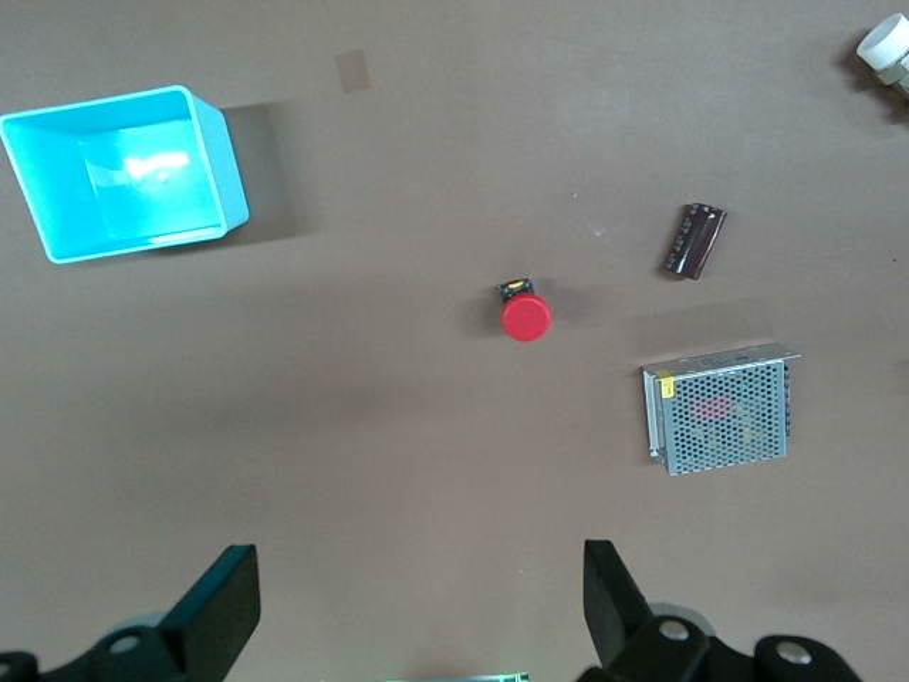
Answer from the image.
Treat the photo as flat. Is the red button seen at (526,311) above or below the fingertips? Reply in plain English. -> The red button seen at (526,311) appears above the fingertips in the photo.
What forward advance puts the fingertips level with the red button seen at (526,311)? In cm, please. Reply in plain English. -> Depth-wise, along the approach, the red button seen at (526,311) lies in front of the fingers by 27.1 cm.
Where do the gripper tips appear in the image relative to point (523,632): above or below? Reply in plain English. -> The gripper tips appear above point (523,632) in the image.
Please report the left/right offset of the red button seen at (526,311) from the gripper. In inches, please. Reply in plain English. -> I need to move sideways to line up with the red button seen at (526,311), and the move is 2.4 in to the right.
